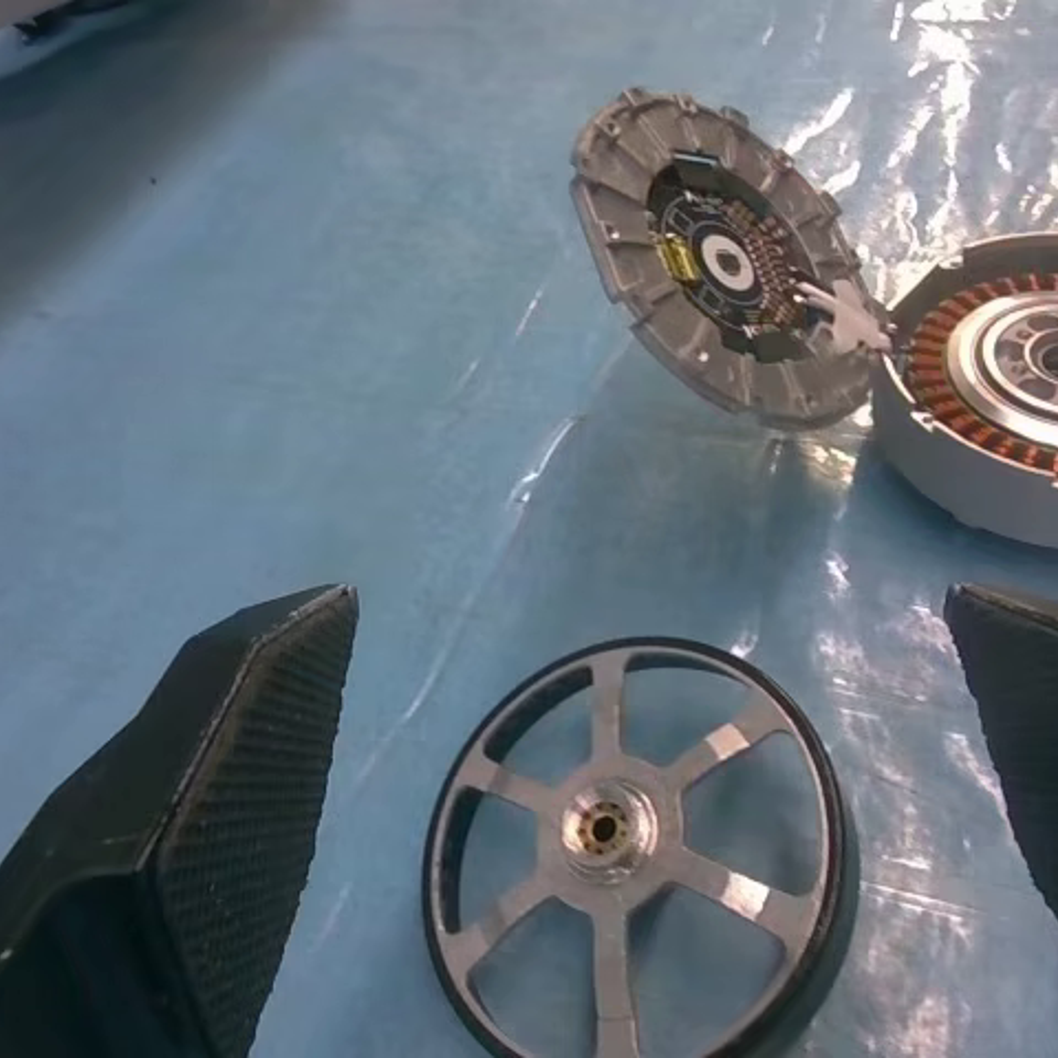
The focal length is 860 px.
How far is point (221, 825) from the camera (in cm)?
6.6
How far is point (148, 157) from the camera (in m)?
0.427
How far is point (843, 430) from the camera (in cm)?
24.9
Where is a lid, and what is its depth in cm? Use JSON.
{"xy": [730, 263], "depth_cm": 20.9}
